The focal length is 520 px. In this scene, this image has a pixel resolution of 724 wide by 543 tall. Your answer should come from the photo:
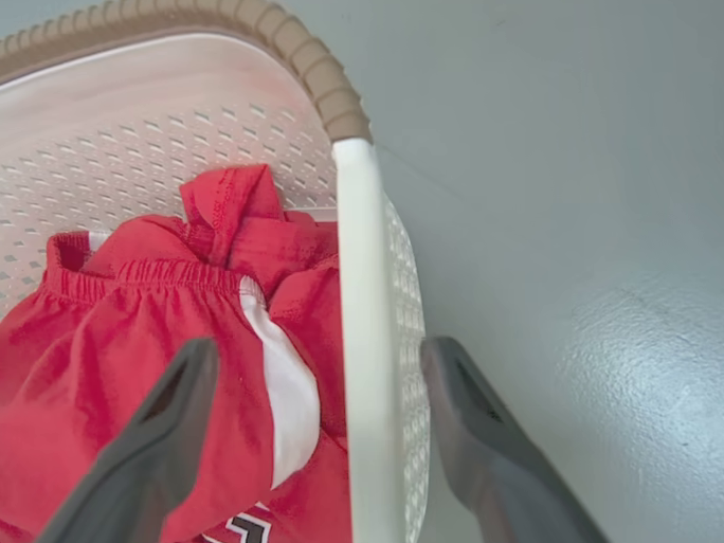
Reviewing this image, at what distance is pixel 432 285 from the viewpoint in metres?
0.254

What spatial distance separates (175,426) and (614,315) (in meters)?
0.204

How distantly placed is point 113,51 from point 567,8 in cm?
20.3

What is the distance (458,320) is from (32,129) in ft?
0.660

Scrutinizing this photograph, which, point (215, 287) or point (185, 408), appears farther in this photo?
point (215, 287)

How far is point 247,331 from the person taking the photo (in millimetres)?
208

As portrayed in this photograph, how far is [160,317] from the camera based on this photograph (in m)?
0.204

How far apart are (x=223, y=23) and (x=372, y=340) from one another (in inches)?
3.91

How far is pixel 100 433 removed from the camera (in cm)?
18.8

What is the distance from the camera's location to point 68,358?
8.47 inches

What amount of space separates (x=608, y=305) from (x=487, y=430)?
0.176 metres

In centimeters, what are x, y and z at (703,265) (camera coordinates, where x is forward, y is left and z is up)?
(22.5, -14.0, 0.2)

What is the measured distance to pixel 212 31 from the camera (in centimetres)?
14.9

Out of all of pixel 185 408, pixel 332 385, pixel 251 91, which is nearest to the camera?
pixel 185 408

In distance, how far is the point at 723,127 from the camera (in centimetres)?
22.9

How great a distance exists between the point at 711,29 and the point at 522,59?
7.5cm

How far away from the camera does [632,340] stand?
22.9cm

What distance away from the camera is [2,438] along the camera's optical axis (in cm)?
20.0

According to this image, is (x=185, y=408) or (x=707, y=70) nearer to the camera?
(x=185, y=408)

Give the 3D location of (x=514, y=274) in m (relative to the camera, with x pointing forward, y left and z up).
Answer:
(0.245, -0.070, -0.002)

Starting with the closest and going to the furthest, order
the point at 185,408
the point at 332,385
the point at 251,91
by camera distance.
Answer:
1. the point at 185,408
2. the point at 251,91
3. the point at 332,385

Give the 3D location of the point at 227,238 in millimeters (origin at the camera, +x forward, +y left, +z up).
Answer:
(222, 58, 15)
